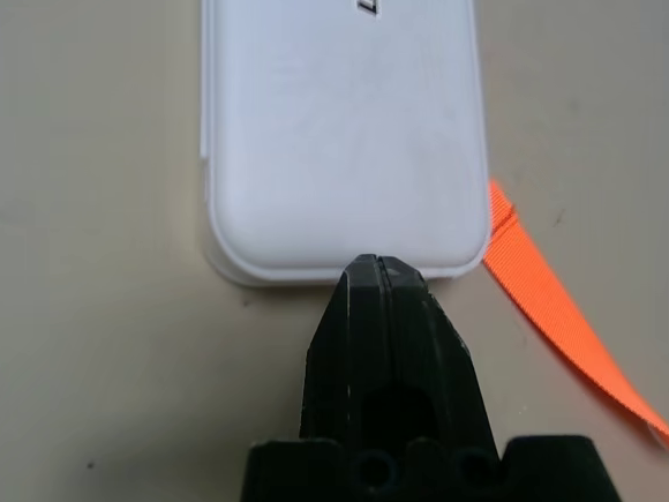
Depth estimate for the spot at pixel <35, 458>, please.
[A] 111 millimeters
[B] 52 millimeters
[A] 111 millimeters
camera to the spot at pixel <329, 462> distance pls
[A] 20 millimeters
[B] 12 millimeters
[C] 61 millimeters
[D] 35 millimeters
[C] 61 millimeters
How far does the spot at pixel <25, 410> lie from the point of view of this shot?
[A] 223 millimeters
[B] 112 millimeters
[B] 112 millimeters
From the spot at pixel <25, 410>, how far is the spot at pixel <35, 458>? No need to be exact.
12 millimeters.
